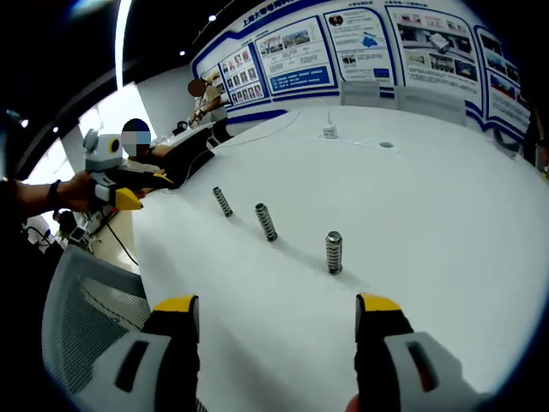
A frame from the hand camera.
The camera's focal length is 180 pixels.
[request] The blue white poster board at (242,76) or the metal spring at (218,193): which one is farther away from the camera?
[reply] Looks like the blue white poster board.
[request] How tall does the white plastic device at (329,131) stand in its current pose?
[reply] It's 4.0cm tall.
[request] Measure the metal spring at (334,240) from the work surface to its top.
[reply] I'd say 5.9cm.
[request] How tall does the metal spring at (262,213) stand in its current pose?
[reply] Its top is 5.6cm up.
